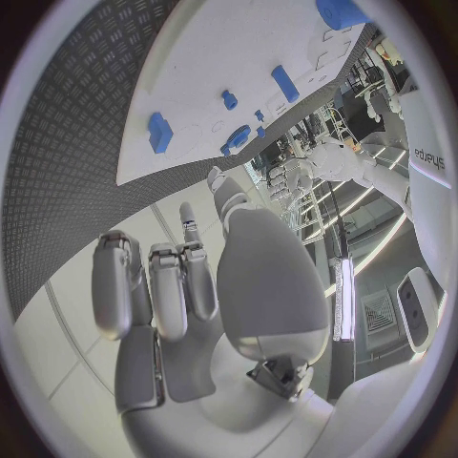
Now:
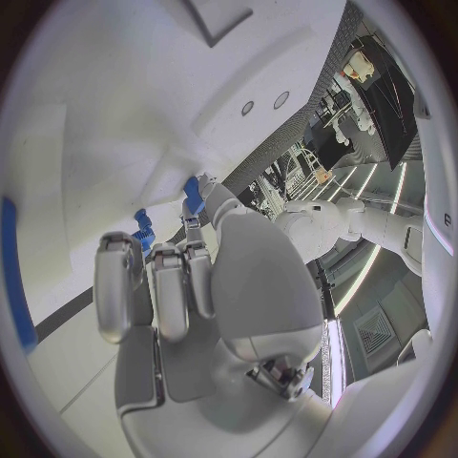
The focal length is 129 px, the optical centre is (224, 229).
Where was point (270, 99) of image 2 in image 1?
[318, 78]
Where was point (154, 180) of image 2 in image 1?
[273, 96]
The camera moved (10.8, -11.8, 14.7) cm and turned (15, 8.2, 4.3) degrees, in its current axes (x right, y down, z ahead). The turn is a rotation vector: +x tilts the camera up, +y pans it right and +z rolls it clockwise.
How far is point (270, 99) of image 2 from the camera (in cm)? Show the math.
Same point in image 1: (318, 78)
Lens distortion: too large to triangulate
Depth ≈ 9.3 cm
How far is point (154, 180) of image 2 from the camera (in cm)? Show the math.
Same point in image 1: (273, 96)
Lens distortion: too large to triangulate
Depth ≈ 9.5 cm
